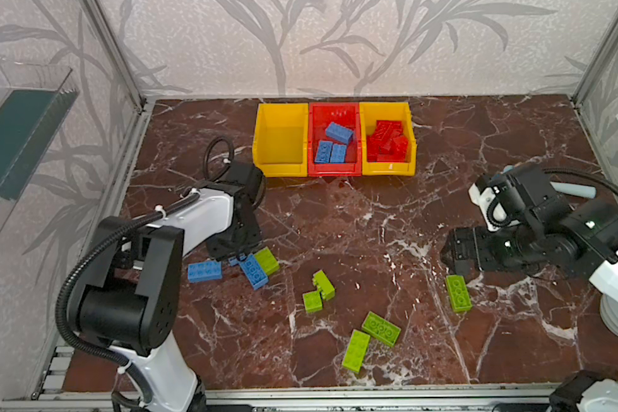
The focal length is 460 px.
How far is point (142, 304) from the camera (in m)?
0.48
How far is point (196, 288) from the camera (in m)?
0.90
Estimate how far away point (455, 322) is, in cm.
86.7
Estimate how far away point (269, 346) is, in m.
0.84
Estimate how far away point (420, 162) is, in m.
1.10
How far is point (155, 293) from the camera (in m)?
0.48
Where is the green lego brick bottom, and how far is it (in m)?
(356, 348), 0.817 m
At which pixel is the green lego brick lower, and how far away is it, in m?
(375, 324), 0.841 m
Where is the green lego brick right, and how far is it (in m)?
(461, 299), 0.873 m
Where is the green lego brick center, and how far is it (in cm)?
(321, 282), 88.7 cm
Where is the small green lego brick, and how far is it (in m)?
(312, 301), 0.874 m
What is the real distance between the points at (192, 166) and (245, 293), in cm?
34.4
